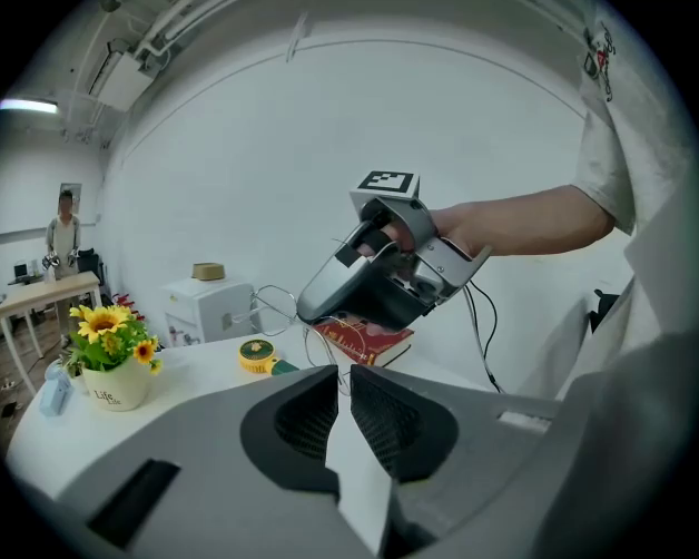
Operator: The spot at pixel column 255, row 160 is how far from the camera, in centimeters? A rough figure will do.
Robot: The spot at pixel column 255, row 160 sits about 62 cm away.
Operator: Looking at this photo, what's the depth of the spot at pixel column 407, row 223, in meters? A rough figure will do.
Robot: About 0.14 m.
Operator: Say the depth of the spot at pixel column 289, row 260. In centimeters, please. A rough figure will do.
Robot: Roughly 68 cm.
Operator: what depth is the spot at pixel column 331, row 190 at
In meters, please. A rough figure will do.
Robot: Somewhere near 0.61 m.
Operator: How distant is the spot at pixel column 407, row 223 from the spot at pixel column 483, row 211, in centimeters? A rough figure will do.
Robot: Somewhere around 10 cm.
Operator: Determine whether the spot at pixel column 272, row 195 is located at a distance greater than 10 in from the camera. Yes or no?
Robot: yes
